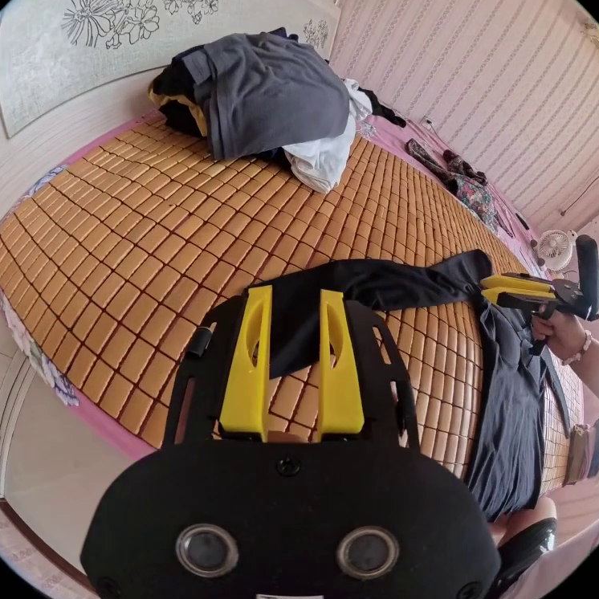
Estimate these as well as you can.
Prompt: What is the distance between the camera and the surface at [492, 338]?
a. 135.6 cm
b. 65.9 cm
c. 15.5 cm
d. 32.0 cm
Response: d.

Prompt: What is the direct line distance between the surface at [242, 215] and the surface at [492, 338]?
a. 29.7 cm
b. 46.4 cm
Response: b.

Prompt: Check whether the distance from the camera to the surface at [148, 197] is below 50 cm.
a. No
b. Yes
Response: b.

